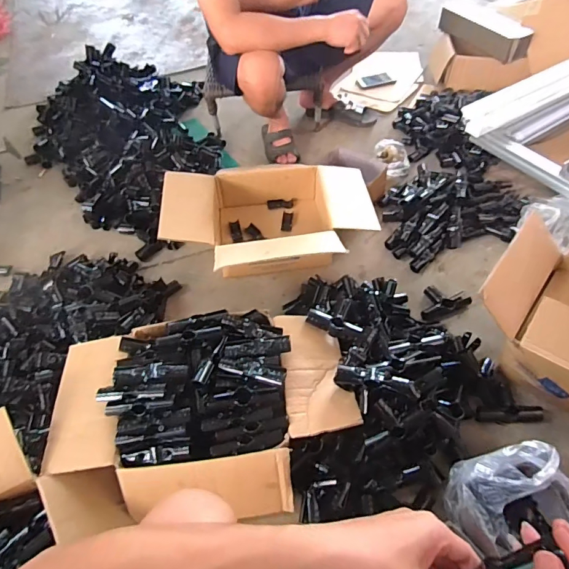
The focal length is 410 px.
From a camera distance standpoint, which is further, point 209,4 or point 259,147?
point 259,147

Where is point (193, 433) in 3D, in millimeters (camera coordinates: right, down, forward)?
(-161, 265, 727)

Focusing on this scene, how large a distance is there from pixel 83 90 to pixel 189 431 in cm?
135.3

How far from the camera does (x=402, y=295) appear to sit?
101.1 cm

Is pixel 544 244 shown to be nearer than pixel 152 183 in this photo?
Yes

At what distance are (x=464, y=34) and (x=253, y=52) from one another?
116.3cm

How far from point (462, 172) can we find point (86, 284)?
3.765ft

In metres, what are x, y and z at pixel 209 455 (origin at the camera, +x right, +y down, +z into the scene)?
(-0.132, 0.302, 0.720)

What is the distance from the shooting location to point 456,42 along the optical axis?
69.48 inches

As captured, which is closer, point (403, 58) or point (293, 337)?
point (293, 337)

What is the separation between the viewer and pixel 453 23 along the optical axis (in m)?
1.768

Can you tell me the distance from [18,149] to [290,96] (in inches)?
41.39

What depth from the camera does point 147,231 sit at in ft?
4.019

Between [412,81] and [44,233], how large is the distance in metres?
1.604

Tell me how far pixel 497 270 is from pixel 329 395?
0.452 metres

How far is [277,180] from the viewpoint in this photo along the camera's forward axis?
1258 millimetres

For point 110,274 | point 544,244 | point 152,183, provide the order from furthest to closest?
1. point 152,183
2. point 110,274
3. point 544,244

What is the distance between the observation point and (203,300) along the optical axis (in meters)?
1.093

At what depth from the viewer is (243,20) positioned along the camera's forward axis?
3.583 ft

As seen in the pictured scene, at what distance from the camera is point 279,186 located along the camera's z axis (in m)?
1.267

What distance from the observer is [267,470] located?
2.372ft

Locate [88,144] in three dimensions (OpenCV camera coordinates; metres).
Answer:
(-0.695, -0.497, 1.446)

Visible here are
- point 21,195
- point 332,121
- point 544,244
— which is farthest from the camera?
point 332,121
